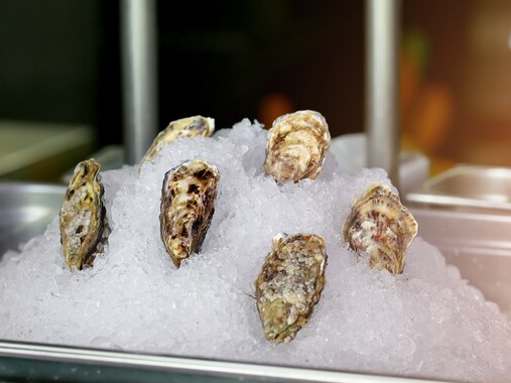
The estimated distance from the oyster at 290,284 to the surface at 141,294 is 0.13 m.
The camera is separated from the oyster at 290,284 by 1.24 m.
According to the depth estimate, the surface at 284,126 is 1.41 m from the camera.
